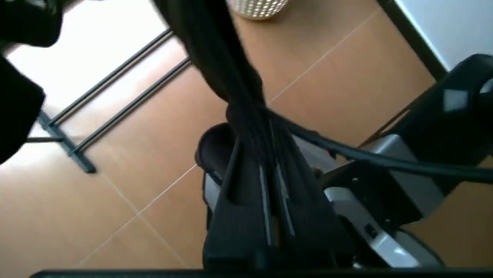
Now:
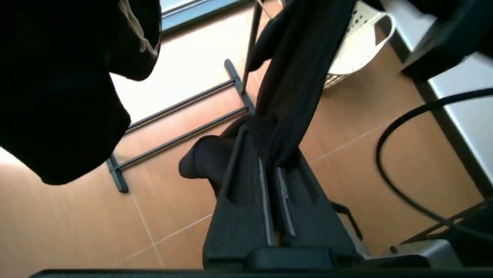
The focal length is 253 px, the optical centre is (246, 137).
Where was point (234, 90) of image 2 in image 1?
[176, 39]
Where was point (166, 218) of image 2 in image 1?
[143, 186]
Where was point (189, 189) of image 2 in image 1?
[160, 153]
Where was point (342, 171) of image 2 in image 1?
[308, 97]
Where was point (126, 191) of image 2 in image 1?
[94, 171]
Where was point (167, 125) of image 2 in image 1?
[116, 93]
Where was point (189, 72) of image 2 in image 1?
[122, 28]
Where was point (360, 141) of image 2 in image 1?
[322, 63]
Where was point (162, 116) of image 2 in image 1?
[107, 85]
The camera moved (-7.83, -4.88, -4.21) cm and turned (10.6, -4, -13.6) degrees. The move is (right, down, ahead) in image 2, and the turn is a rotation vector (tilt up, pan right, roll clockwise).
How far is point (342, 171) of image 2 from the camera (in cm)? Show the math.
Same point in image 1: (308, 97)
Lens distortion: small
Corrected for the turn = (308, 97) rotated by (-10.6, 4, 13.6) degrees = (329, 161)
Parallax in x = 329 - 342 = -13 px
Pixels from centre = 329 - 246 = 83 px
Depth = (focal length · move right - pixels from centre · move ahead) / parallax = (253 · (-7.83) - 83 · (-4.21)) / (-13) = (-1980.99 - (-349.43)) / (-13) = -1631.56 / (-13) = 125.5 cm
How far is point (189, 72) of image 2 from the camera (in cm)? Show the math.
Same point in image 1: (122, 28)
Lens distortion: small
Corrected for the turn = (122, 28) rotated by (-10.6, 4, 13.6) degrees = (171, 61)
Parallax in x = 171 - 189 = -18 px
Pixels from centre = 171 - 246 = -75 px
Depth = (focal length · move right - pixels from centre · move ahead) / parallax = (253 · (-7.83) - (-75) · (-4.21)) / (-18) = (-1980.99 - 315.75) / (-18) = -2296.74 / (-18) = 127.6 cm
